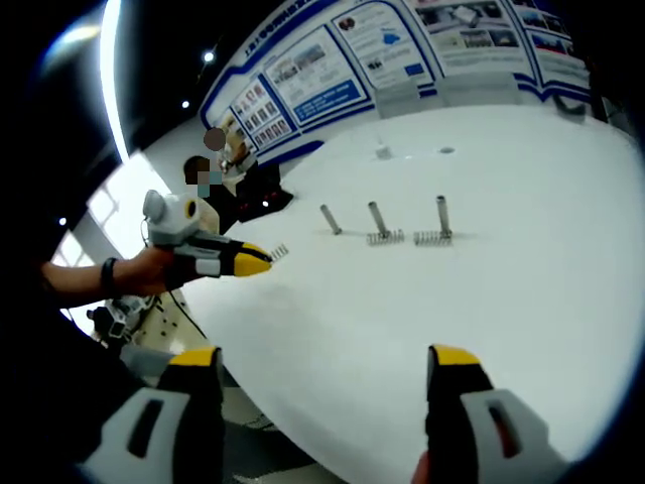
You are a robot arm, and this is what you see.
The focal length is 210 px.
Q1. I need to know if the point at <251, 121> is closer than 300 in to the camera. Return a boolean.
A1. True

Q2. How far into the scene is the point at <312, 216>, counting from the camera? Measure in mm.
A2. Maybe 465 mm.

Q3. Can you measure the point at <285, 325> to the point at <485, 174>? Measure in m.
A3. Approximately 0.417 m.

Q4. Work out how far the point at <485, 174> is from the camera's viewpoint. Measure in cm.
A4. Around 28.4 cm.

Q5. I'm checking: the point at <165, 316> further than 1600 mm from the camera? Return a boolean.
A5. True

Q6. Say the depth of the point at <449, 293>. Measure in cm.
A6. Looks like 19.1 cm.

